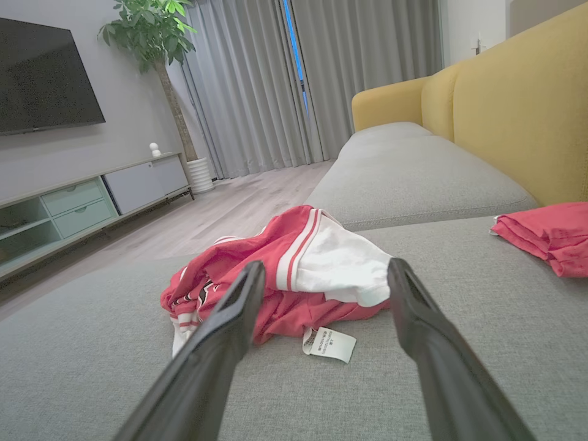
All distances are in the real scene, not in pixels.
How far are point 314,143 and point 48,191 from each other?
2690mm

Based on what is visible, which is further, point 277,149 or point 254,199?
point 277,149

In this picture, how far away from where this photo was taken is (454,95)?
4.745 ft

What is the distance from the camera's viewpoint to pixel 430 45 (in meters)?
3.17

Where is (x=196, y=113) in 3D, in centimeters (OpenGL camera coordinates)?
(-123.8, 135.9, -409.3)

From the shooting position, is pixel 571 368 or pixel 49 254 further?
pixel 49 254

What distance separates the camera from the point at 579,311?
21.5 cm

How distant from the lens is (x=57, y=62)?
2443 millimetres

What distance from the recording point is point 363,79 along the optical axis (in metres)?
3.45

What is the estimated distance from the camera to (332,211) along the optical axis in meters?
0.71

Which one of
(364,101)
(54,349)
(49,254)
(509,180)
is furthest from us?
(364,101)

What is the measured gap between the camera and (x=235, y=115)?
13.042 feet

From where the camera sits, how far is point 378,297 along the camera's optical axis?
0.813 ft

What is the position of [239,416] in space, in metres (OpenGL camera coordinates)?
(-0.040, -0.145, -0.215)

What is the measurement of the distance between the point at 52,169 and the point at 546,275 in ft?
9.72

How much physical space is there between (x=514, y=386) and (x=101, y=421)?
319mm

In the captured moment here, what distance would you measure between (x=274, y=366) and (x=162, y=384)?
0.20 meters

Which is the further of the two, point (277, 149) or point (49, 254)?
point (277, 149)

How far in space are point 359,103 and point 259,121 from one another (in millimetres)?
1564

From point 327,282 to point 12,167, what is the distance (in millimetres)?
2713

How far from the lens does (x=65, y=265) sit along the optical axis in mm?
2091

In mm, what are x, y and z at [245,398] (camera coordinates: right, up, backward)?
(-38, -138, -227)

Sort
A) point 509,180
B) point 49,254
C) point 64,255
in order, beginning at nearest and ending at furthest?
point 509,180
point 49,254
point 64,255
